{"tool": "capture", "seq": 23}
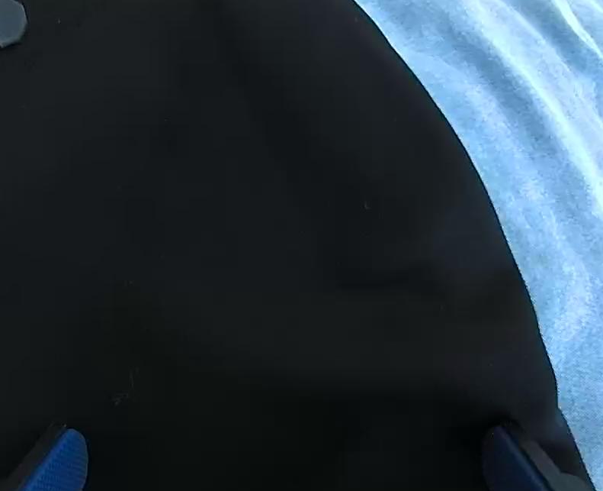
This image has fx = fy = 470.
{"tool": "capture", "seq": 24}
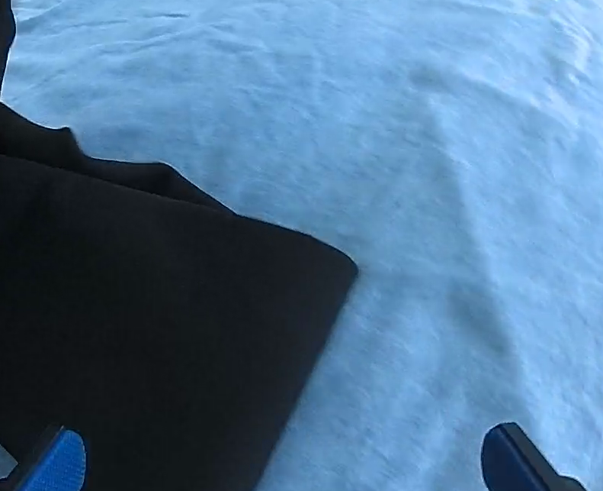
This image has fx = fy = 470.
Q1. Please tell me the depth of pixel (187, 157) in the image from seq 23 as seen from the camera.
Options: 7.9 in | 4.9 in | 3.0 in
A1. 4.9 in

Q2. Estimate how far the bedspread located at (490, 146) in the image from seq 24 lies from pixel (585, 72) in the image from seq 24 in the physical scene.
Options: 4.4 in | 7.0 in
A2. 4.4 in

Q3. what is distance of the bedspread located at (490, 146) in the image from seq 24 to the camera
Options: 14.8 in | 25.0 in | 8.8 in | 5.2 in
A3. 8.8 in

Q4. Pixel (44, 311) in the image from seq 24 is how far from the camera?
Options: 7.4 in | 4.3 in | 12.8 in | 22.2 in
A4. 7.4 in

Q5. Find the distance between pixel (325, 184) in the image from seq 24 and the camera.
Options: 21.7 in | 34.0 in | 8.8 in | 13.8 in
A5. 8.8 in

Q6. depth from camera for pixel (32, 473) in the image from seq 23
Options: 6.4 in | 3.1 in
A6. 3.1 in

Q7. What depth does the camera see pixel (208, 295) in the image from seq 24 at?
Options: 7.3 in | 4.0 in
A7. 7.3 in

